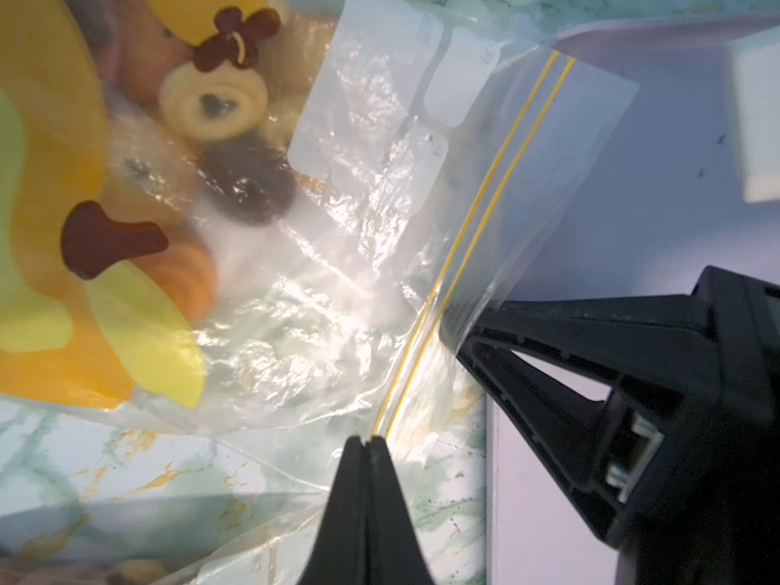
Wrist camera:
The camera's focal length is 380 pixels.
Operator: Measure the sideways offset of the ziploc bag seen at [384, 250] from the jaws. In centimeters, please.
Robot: right 1.1
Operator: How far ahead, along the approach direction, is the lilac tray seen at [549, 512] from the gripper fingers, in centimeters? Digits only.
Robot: 5.9
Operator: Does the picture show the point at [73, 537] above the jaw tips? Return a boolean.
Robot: false
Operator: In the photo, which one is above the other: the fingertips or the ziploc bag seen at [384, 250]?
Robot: the ziploc bag seen at [384, 250]
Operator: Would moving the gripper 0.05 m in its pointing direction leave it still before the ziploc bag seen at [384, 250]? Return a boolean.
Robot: true
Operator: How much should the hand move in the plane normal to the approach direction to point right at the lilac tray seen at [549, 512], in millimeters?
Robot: right 103 / down 126
